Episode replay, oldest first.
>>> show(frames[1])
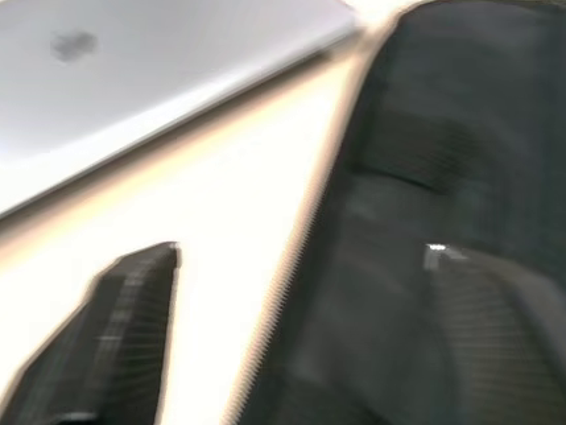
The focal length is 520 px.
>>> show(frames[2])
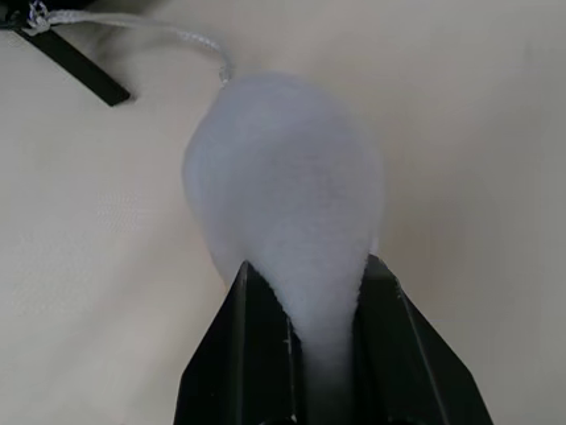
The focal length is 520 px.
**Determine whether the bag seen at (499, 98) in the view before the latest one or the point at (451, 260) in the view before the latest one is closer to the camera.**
I'd say the point at (451, 260) in the view before the latest one.

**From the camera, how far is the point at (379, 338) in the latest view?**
Approximately 6.5 centimetres.

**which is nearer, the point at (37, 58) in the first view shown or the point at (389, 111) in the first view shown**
Closer: the point at (389, 111) in the first view shown

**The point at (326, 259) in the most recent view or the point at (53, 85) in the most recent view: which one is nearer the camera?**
The point at (326, 259) in the most recent view is closer to the camera.

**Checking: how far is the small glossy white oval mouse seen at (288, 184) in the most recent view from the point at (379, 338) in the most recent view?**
They're about 2.6 centimetres apart.

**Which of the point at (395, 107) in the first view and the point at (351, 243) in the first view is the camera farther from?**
The point at (395, 107) in the first view is further.

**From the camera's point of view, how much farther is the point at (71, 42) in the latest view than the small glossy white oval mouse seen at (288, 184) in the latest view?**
The point at (71, 42) in the latest view sits 7.9 centimetres further back.

